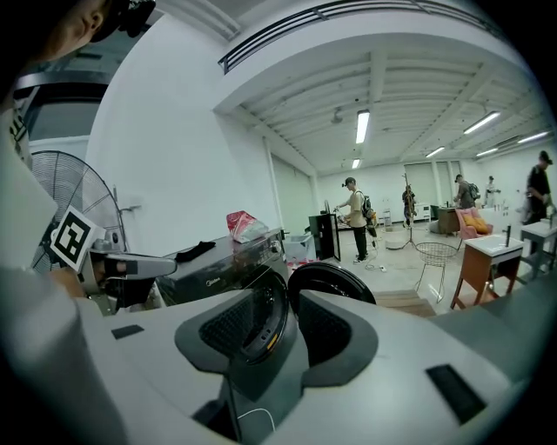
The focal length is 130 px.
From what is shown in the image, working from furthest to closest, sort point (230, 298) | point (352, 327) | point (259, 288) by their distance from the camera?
point (259, 288) → point (230, 298) → point (352, 327)

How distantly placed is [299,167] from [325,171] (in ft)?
4.79

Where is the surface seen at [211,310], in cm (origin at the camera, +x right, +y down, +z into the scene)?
(-3.7, 4.8, 6.2)

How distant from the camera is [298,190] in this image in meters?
3.87

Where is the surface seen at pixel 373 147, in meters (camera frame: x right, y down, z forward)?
(3.020, -2.405, 3.149)

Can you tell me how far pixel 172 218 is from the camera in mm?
876

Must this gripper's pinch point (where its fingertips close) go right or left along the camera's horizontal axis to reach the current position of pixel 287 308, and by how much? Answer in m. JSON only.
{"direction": "right", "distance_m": 0.081}

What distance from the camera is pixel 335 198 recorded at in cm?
463.1

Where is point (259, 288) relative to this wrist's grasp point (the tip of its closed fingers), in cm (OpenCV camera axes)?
(-6.6, 23.2, 45.1)

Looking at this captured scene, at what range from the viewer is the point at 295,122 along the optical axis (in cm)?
211.8

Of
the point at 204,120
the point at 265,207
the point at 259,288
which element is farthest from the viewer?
the point at 265,207

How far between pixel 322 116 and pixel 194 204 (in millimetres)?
2585

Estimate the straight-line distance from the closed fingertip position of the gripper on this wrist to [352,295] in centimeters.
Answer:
50.7

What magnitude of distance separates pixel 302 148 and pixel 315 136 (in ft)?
1.98

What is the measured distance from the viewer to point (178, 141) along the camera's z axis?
89.7cm

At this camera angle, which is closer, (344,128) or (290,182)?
(344,128)

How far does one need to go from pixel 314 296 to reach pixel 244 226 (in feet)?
2.02

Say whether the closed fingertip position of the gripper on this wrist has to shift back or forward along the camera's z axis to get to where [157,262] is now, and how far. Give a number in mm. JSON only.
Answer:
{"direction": "forward", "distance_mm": 47}

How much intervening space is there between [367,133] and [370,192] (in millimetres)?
2489

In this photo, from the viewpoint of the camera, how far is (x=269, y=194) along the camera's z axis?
2.20 meters

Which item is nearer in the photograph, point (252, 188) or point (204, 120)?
point (204, 120)

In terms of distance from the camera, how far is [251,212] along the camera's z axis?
67.95 inches

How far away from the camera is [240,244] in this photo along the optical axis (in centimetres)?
60.4

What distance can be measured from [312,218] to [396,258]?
79.96 inches

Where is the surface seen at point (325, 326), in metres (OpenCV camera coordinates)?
(0.029, 0.058, 0.062)

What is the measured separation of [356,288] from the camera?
43.3 centimetres

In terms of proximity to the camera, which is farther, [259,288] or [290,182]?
[290,182]
